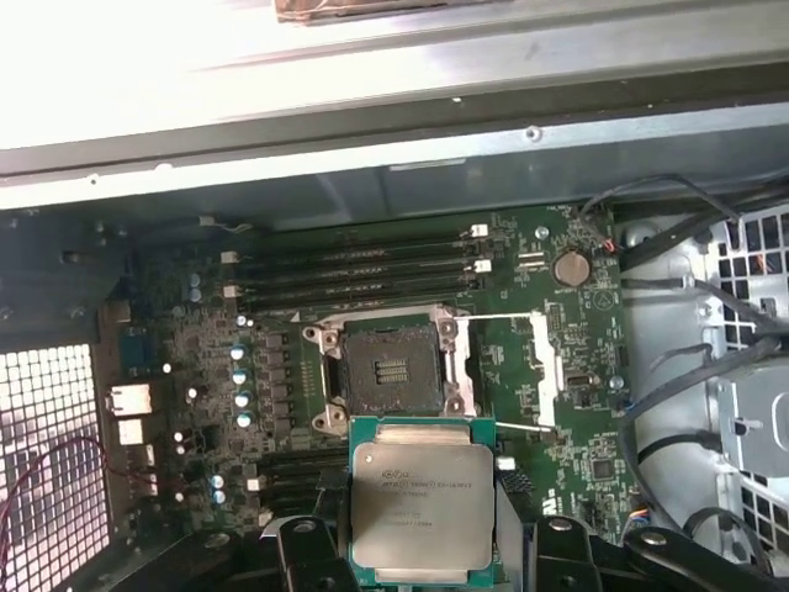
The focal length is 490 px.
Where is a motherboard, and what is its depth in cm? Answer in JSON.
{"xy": [280, 336], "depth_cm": 29.9}
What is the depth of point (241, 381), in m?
0.296
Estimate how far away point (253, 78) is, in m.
0.330
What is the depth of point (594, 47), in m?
0.319
